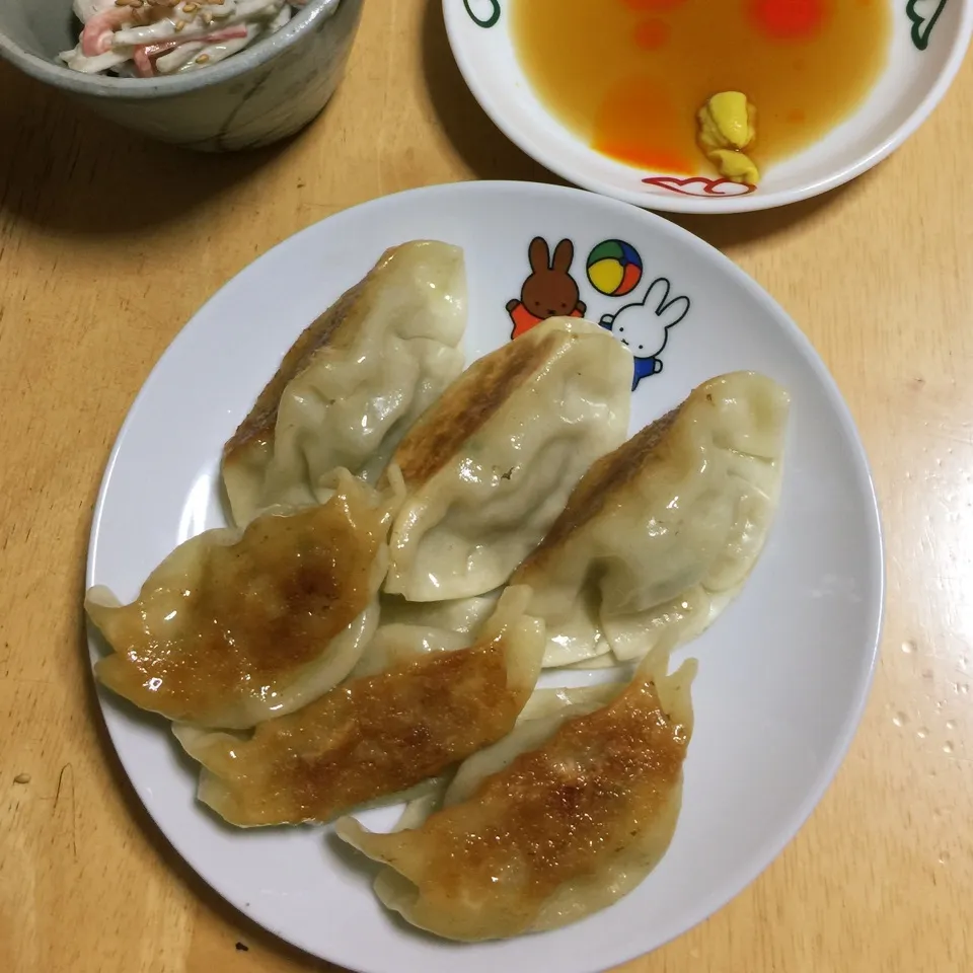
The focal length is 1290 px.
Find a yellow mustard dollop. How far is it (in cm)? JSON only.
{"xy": [729, 135], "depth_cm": 31.8}
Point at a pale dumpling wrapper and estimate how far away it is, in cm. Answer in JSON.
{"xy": [377, 731], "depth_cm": 27.1}
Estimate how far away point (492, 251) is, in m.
0.300
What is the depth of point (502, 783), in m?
0.266
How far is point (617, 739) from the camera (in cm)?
26.5
